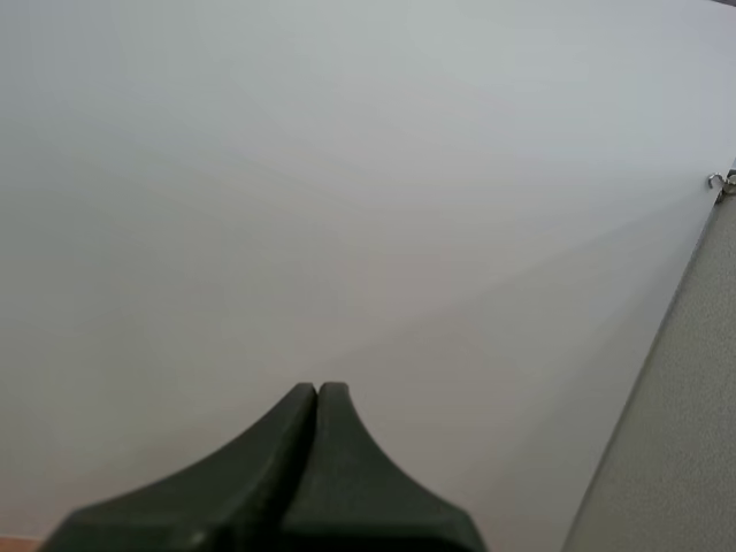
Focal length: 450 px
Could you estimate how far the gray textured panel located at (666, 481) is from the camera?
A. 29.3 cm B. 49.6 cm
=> B
